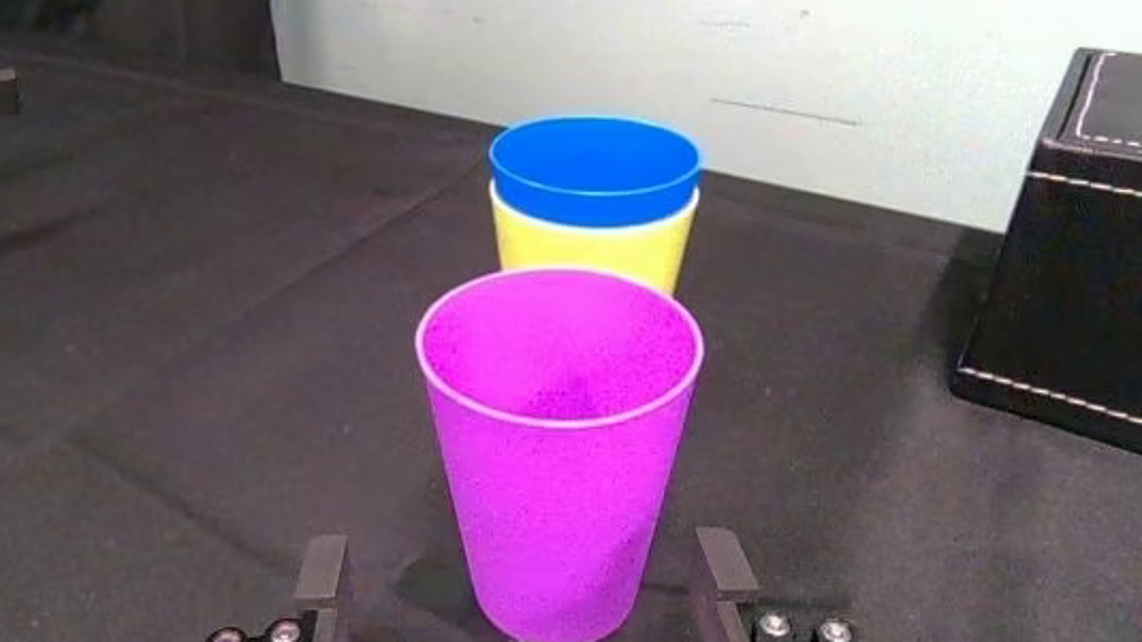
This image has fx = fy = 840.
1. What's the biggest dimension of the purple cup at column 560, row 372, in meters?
0.09 m.
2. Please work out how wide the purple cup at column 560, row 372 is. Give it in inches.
2 in.
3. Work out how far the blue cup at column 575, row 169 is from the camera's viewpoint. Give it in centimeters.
28 cm.
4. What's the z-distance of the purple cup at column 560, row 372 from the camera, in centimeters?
23 cm.
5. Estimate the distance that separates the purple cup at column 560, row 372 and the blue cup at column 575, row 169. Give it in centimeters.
8 cm.
